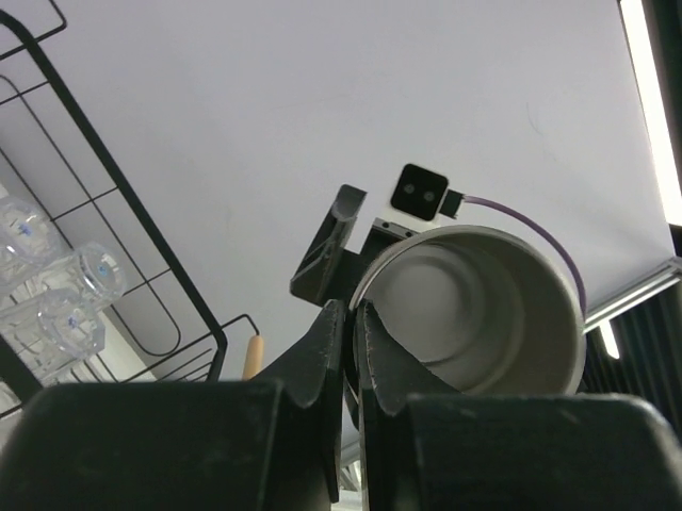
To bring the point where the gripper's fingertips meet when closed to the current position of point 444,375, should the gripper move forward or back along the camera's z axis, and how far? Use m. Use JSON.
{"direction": "forward", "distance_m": 0.028}

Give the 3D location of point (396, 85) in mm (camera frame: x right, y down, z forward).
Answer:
(77, -261, 633)

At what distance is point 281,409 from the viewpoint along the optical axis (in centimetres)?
3.9

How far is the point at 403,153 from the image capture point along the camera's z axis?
66.3 cm

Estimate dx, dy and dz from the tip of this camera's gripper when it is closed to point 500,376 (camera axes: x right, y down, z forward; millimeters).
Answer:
(61, 29, 17)

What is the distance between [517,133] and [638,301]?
421mm

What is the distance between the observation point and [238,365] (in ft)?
2.35

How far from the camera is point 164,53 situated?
0.57 m

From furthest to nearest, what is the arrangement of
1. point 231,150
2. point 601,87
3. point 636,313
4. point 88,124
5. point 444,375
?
point 636,313 → point 601,87 → point 231,150 → point 88,124 → point 444,375

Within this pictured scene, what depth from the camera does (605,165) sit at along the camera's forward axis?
0.73 m

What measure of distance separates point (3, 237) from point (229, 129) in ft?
1.14

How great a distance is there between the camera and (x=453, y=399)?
33 mm

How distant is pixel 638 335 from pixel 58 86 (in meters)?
3.56

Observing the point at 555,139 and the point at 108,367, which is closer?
the point at 108,367

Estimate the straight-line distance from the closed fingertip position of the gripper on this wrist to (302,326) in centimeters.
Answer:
57.7

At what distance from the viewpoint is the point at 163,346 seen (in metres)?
0.63

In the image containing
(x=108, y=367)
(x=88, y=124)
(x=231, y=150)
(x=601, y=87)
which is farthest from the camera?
(x=601, y=87)

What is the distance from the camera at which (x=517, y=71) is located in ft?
2.16

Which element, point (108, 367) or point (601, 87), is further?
point (601, 87)

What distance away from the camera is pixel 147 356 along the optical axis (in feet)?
2.04

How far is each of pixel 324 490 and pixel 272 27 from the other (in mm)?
639

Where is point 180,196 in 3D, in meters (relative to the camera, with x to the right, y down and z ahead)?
(-0.249, -0.090, 0.623)

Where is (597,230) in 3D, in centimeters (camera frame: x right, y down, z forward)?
(46.3, -4.8, 76.2)

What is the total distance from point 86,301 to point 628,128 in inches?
33.33

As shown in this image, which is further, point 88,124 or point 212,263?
point 212,263

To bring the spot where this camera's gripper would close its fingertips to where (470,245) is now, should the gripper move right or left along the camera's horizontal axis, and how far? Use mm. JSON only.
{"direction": "right", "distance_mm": 47}

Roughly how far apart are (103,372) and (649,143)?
940 mm
